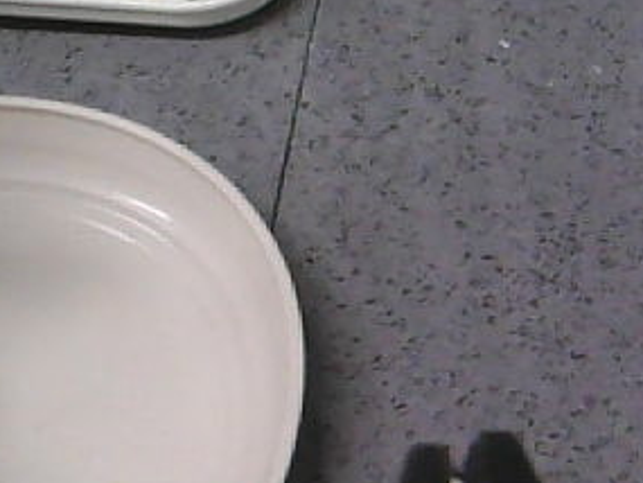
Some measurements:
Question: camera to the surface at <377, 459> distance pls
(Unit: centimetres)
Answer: 26.8 centimetres.

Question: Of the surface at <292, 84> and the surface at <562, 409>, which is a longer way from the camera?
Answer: The surface at <292, 84>.

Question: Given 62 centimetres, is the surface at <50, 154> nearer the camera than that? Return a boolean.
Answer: True

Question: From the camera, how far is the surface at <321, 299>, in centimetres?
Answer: 30.2 centimetres.

